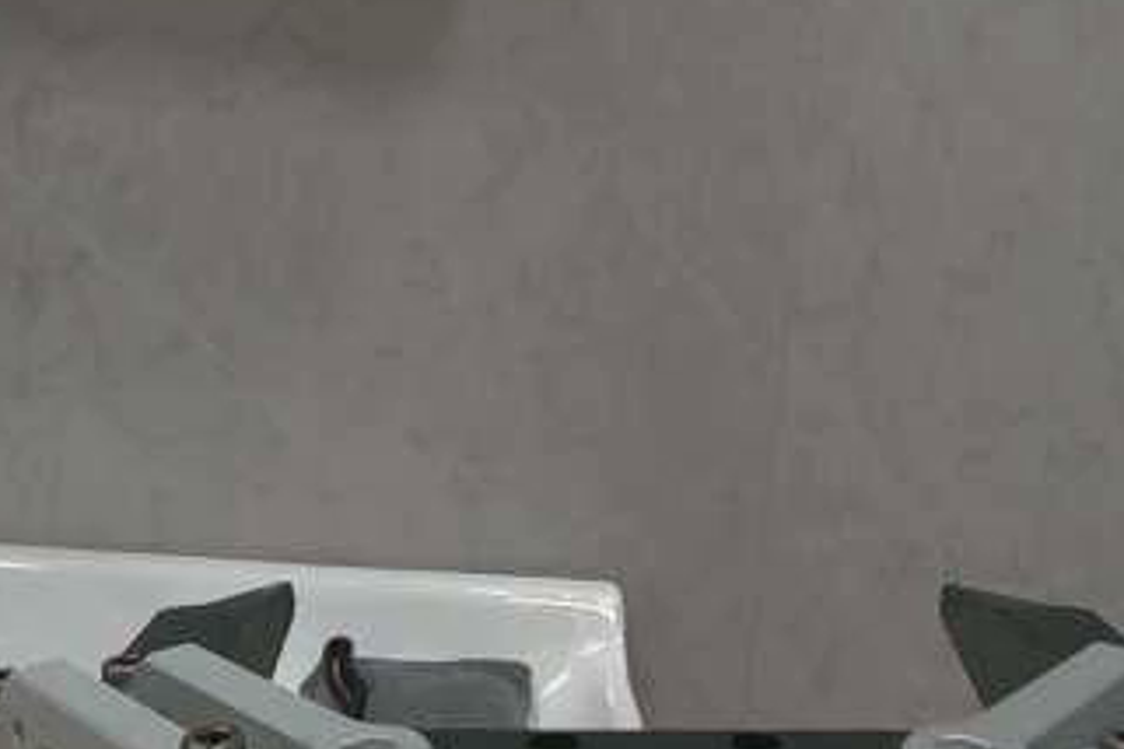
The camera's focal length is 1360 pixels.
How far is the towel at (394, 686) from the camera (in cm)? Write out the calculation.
Physical size: about 10.2 cm
Edges: (310, 676), (533, 704)
Size in pixels = sqrt((533 - 310)^2 + (704 - 676)^2) = 225 px
Distance = focal length * physical size / size in pixels = 1360 * 10.2 / 225 = 61.7 cm
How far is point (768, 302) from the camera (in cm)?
69.7
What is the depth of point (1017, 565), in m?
0.734
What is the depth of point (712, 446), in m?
0.705
